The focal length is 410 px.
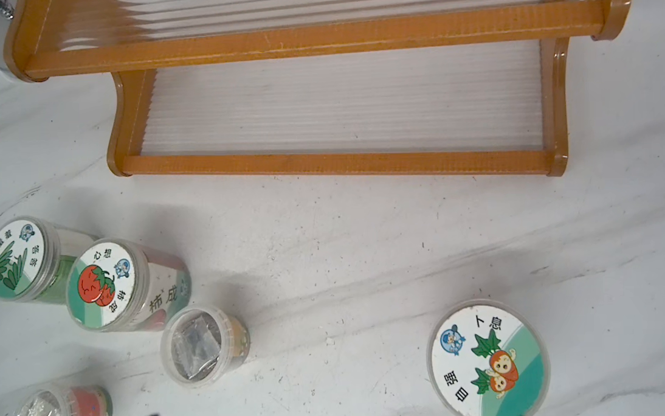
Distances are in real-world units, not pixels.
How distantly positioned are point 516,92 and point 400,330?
0.255m

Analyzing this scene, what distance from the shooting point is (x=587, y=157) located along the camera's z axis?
1.274ft

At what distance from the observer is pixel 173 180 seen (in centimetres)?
50.1

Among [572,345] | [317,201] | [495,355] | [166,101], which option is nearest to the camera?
[495,355]

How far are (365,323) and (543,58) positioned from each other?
0.304 metres

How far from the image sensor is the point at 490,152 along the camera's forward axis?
0.396 metres

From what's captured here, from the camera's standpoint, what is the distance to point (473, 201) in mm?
405

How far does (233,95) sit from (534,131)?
34.5 centimetres

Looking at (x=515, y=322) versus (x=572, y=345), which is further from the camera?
(x=572, y=345)

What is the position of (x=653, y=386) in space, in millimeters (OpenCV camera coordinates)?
(264, 137, 331)

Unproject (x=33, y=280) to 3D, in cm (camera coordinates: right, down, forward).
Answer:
(-29.9, 6.8, 41.0)

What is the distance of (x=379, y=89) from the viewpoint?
18.11 inches

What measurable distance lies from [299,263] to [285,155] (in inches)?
4.37

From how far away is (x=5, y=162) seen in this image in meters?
0.578

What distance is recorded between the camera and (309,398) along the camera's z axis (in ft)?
1.302

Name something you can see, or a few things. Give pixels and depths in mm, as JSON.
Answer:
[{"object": "shelf", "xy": [338, 38], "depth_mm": 304}]

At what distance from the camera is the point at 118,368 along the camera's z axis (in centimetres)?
45.6

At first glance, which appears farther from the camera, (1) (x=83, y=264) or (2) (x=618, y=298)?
(1) (x=83, y=264)
